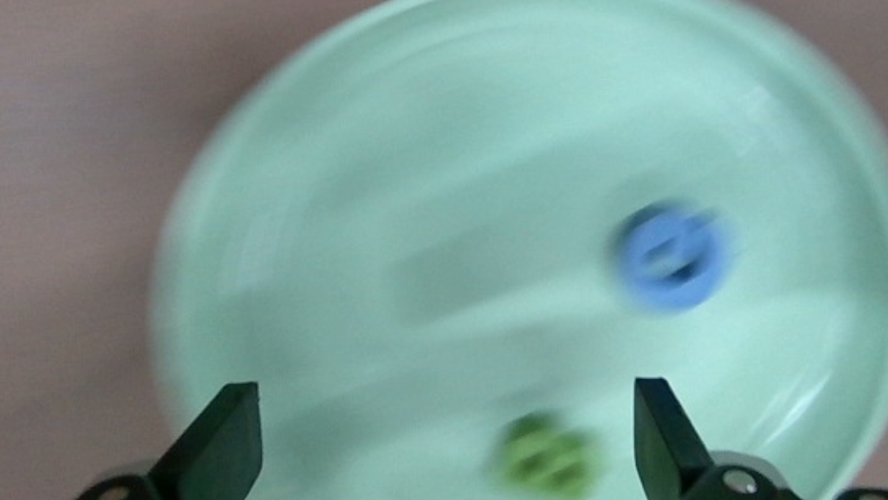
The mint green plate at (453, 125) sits 6.9 cm from the gripper's fingertips.
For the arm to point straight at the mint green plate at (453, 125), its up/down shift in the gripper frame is 6.8 cm up.
